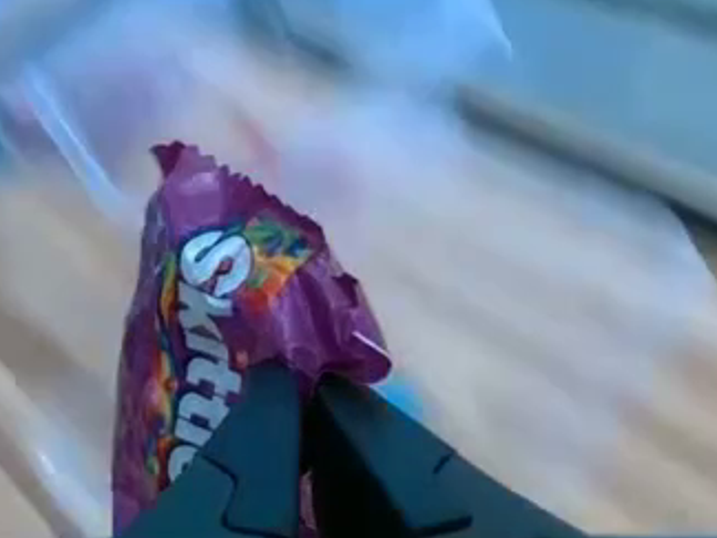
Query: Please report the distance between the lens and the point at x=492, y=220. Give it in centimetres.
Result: 52 centimetres.
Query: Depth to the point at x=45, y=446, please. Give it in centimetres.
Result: 45 centimetres.
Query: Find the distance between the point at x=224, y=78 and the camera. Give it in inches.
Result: 25 inches.
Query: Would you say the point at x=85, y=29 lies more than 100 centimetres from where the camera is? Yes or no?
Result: No.
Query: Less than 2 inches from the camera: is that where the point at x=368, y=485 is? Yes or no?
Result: No.
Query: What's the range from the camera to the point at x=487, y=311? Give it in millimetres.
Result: 483 millimetres.
